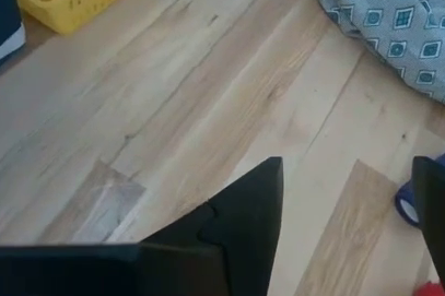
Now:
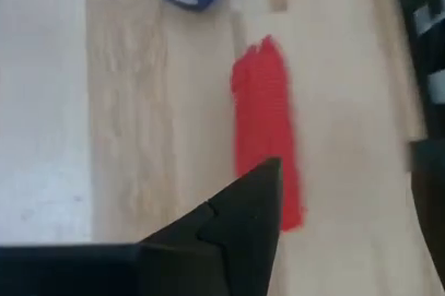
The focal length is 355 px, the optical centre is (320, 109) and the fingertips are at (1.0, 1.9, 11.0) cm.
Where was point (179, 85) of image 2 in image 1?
[375, 270]
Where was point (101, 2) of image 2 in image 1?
[356, 181]
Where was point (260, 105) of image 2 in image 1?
out of view
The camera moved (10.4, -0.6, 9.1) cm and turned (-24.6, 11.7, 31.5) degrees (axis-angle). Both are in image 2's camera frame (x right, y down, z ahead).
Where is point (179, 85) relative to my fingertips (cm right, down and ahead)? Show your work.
Same point in image 1: (375, 270)
Lens distortion: small
With the camera's turn undone = (375, 270) rotated by (24.6, -11.7, -31.5) degrees = (332, 85)
Shift in x = 332 - 179 = 153 px
Pixels from centre = 332 - 320 = 12 px
Depth = (focal length * move right - pixels from centre * move ahead) / shift = (355 * 10.4 - 12 * 9.1) / 153 = (3692 - 109.2) / 153 = 3582.8 / 153 = 23.4 cm
Right of the camera = (x - centre x) * depth / focal length = (179 - 320) * 23.4 / 355 = -9.3 cm
Down from the camera = (y - centre y) * depth / focal length = (85 - 109) * 23.4 / 355 = -1.6 cm
Offset = (right, down, depth) - fingertips = (-9.3, -1.6, 23.4) - (1.0, 1.9, 11.0) = (-10.3, -3.5, 12.4) cm
Is that point where the fingertips would close? no
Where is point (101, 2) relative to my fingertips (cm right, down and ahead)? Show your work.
Same point in image 1: (356, 181)
Lens distortion: small
With the camera's turn undone = (356, 181) rotated by (24.6, -11.7, -31.5) degrees = (276, 23)
Shift in x = 276 - 101 = 175 px
Pixels from centre = 276 - 320 = -44 px
Depth = (focal length * move right - pixels from centre * move ahead) / shift = (355 * 10.4 - (-44) * 9.1) / 175 = (3692 - (-400.4)) / 175 = 4092.4 / 175 = 23.4 cm
Right of the camera: about -14.6 cm
Down from the camera: about -7.2 cm
Offset = (right, down, depth) - fingertips = (-14.6, -7.2, 23.4) - (1.0, 1.9, 11.0) = (-15.6, -9.1, 12.4) cm
Is that point where the fingertips would close? no
